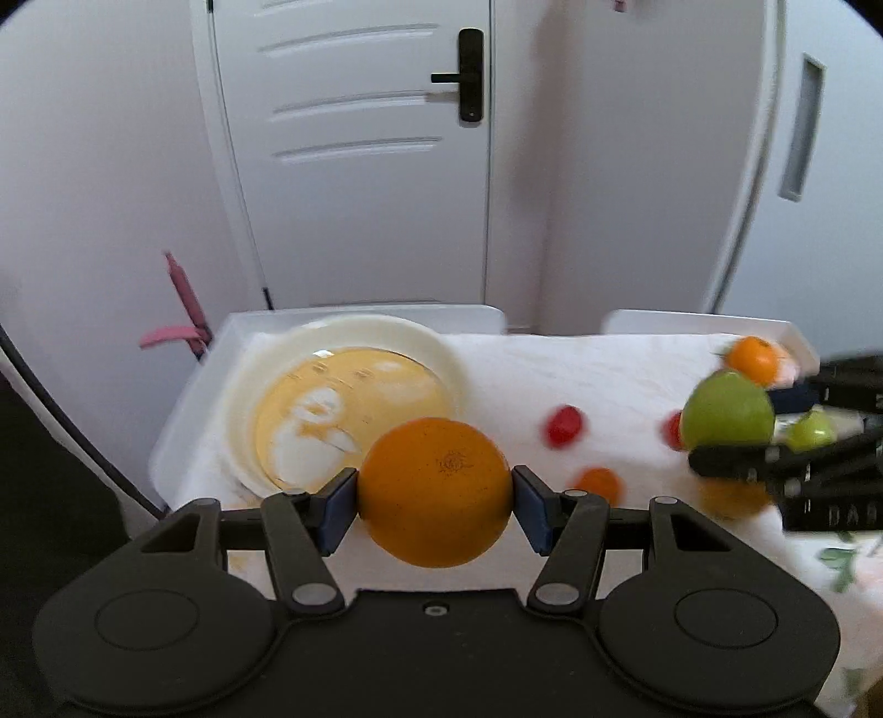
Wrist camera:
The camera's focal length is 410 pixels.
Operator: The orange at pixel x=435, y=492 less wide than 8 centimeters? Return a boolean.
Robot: true
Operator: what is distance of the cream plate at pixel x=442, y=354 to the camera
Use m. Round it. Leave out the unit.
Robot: 0.35
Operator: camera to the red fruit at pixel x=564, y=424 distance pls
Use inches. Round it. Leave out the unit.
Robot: 12
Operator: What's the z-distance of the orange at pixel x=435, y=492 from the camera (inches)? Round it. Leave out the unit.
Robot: 5
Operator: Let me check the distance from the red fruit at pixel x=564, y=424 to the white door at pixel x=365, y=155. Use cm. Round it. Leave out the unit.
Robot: 105
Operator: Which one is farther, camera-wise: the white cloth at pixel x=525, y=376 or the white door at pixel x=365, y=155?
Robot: white door
